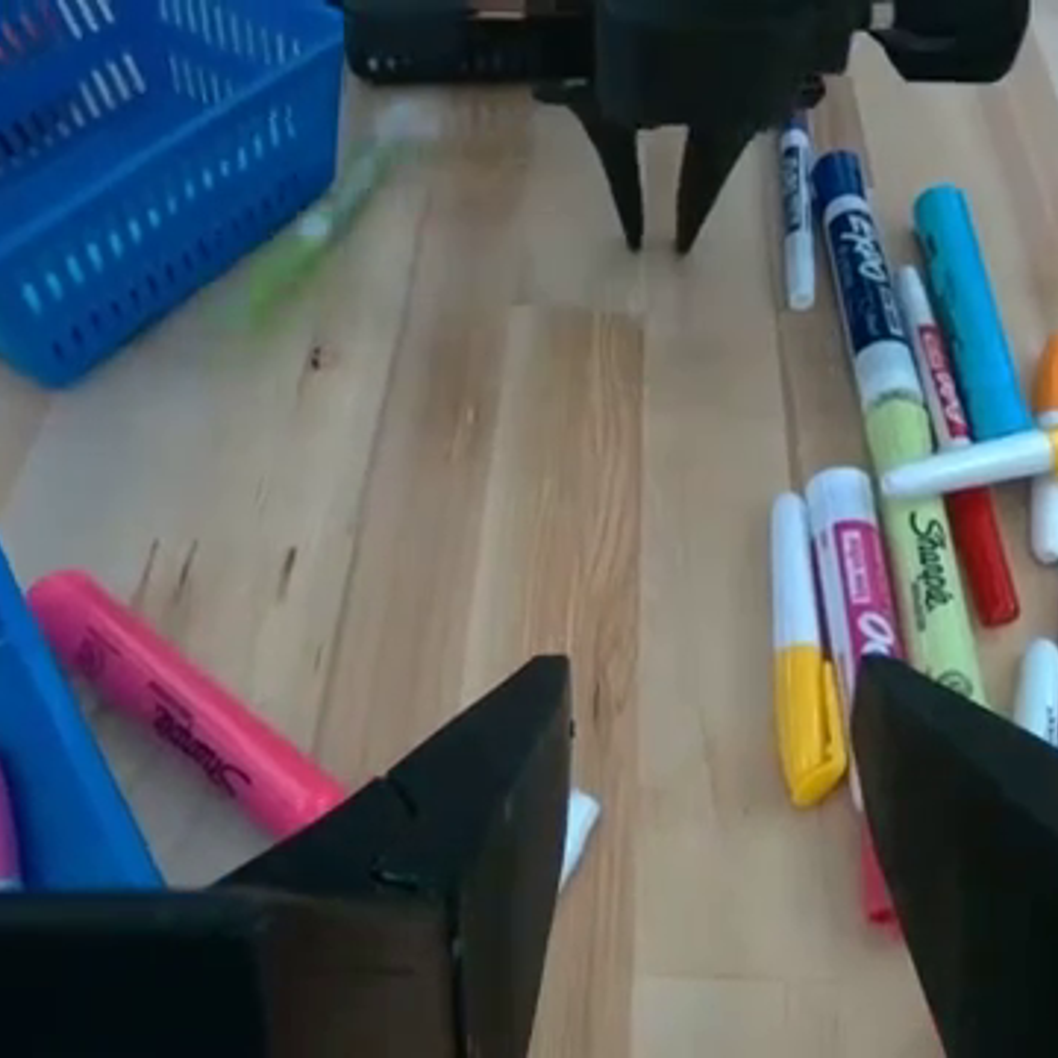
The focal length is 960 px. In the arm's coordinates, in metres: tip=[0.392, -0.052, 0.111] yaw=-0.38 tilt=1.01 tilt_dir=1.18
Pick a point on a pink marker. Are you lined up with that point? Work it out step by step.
Pink marker: pixel (151, 686)
Where the gripper would land if it went straight down: (673, 967)
Gap right in the picture: about -0.118 m
Gap up in the picture: about 0.053 m
Picture right, in the arm's axes = (cos(yaw), sin(yaw)) = (cos(-0.38), sin(-0.38)) = (0.929, -0.371)
Picture up, in the arm's axes = (-sin(yaw), cos(yaw)) = (0.371, 0.929)
Move = gap right * picture right + gap up * picture up = -0.118 * (0.929, -0.371) + 0.053 * (0.371, 0.929) = (-0.090, 0.093) m
Target = tip + move = (0.392, -0.052) + (-0.090, 0.093) = (0.302, 0.041) m
Distance to move = sqrt((-0.090)^2 + 0.093^2) = 0.129 m
Lined up (within 0.02 m)? 0.129 >= 0.02, so no
